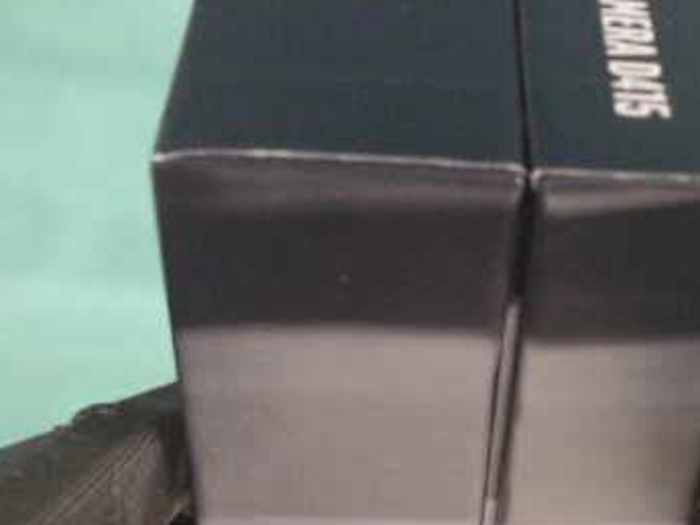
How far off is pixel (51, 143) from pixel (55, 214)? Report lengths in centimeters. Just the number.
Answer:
2.3
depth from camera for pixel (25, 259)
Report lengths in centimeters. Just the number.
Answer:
43.5
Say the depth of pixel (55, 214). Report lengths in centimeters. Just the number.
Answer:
43.0
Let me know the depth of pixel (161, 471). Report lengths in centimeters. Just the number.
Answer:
13.3
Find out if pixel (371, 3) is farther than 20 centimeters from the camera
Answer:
No
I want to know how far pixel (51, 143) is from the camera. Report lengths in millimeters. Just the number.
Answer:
425
